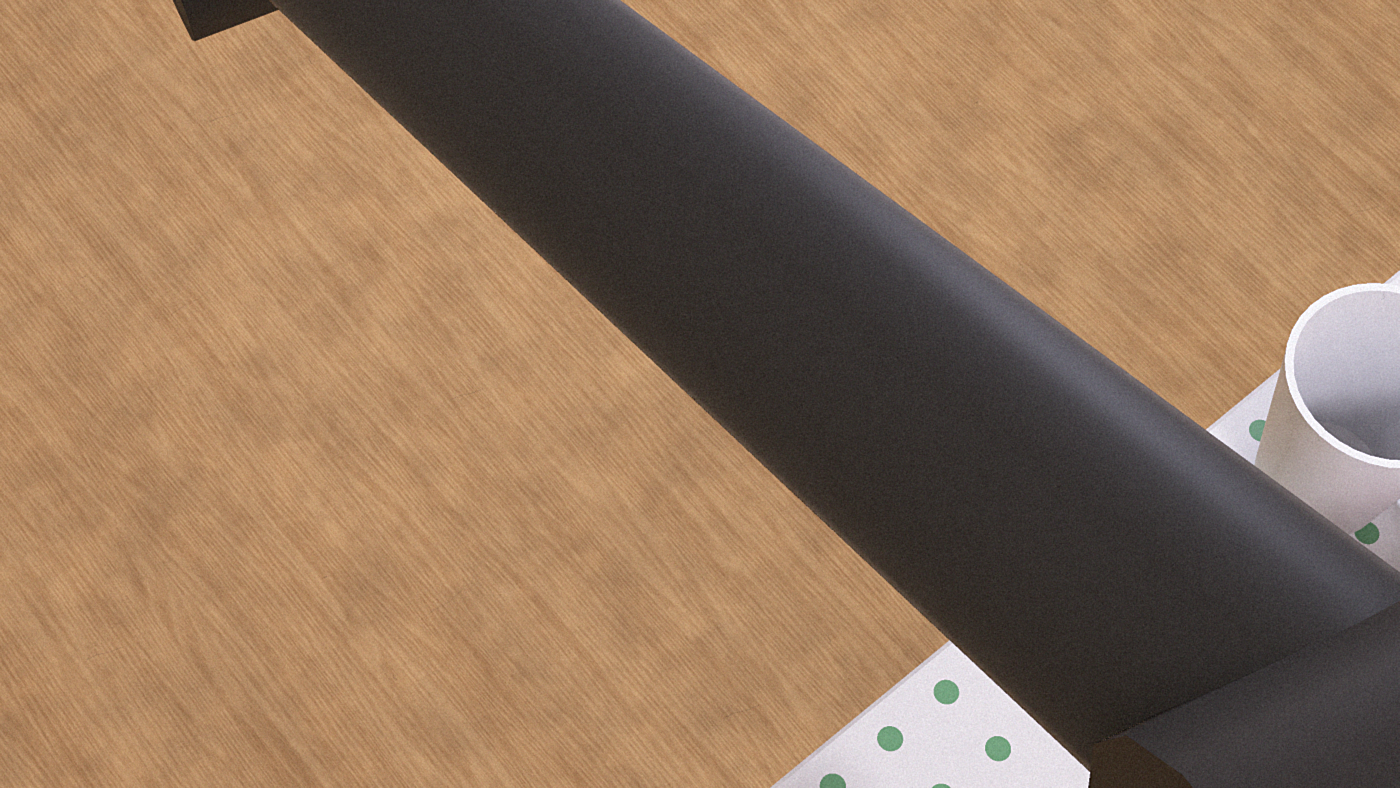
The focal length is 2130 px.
Q: Estimate depth: the cup located at (1345, 401).
A: Approx. 86.2 cm.
Q: Tell me which of the spot at (70, 279) and the spot at (1376, 386) sits nearer to the lens.
A: The spot at (1376, 386).
Q: From where this photo was taken, how far away is the spot at (196, 779)?
A: Approx. 173.7 cm.
Q: Please report the distance between the lens and the spot at (1390, 454).
A: Approx. 85.7 cm.
Q: Find the distance between the spot at (947, 607) and the camera.
A: Approx. 35.8 cm.
